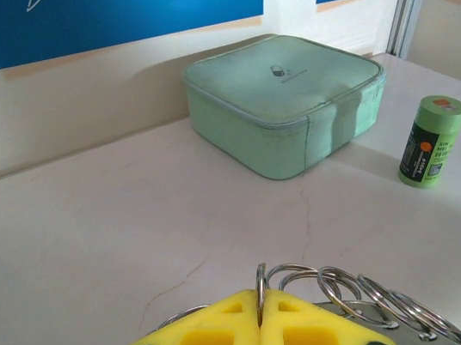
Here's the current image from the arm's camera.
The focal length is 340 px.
Is it false that the pale green case at pixel (280, 99) is bigger than the green cylinder at pixel (432, 141) in real life? -> No
For a grab at the centre of this view, which way would the grab be too far relative to the green cylinder at pixel (432, 141), left or right? -> Left
Suppose a robot drags the green cylinder at pixel (432, 141) a little to the left. Relative to the image, is that toward the centre or away from the centre? -> Toward the centre
